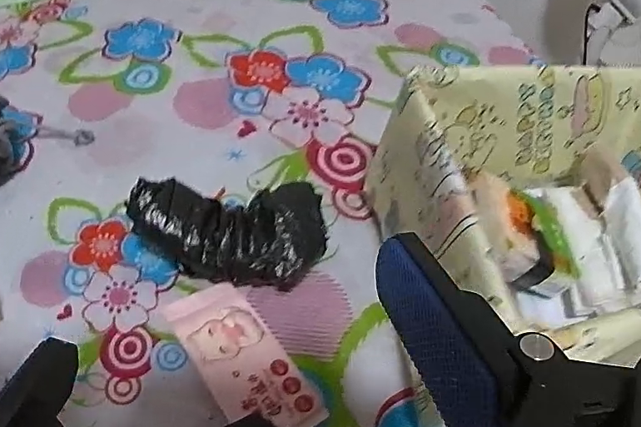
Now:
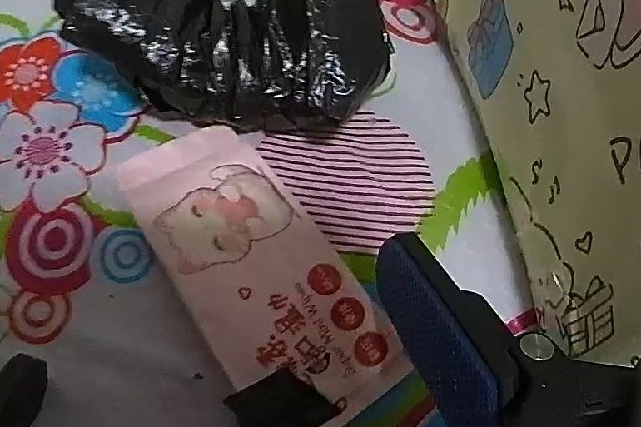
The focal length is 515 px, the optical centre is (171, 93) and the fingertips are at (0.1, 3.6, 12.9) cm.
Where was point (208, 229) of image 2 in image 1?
[217, 341]
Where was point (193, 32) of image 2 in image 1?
[209, 230]
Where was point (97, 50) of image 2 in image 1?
[152, 238]
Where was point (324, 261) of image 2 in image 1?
[279, 358]
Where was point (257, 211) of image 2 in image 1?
[244, 332]
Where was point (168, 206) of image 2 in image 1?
[195, 329]
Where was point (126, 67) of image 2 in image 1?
[170, 250]
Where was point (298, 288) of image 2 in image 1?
[264, 372]
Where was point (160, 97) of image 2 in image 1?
[190, 269]
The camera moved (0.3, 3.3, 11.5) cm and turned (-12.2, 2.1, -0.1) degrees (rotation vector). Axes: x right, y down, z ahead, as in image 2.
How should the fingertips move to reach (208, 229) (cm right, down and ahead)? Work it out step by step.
Match in image 1: (217, 341)
Lens distortion: too large to triangulate
Depth ≈ 12.9 cm
Right of the camera = (x - centre x) * depth / focal length = (208 - 171) * 12.9 / 515 = 0.9 cm
Down from the camera = (y - centre y) * depth / focal length = (229 - 93) * 12.9 / 515 = 3.4 cm
Offset = (right, down, depth) - fingertips = (0.9, 3.4, 12.9) - (0.1, 3.6, 12.9) = (0.8, -0.2, 0.0) cm
Between the fingers? yes
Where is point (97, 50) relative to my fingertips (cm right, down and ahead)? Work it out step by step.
Match in image 1: (152, 238)
Lens distortion: too large to triangulate
Depth ≈ 15.6 cm
Right of the camera = (x - centre x) * depth / focal length = (97 - 171) * 15.6 / 515 = -2.2 cm
Down from the camera = (y - centre y) * depth / focal length = (50 - 93) * 15.6 / 515 = -1.3 cm
Offset = (right, down, depth) - fingertips = (-2.2, -1.3, 15.6) - (0.1, 3.6, 12.9) = (-2.3, -4.9, 2.7) cm
Between the fingers? no
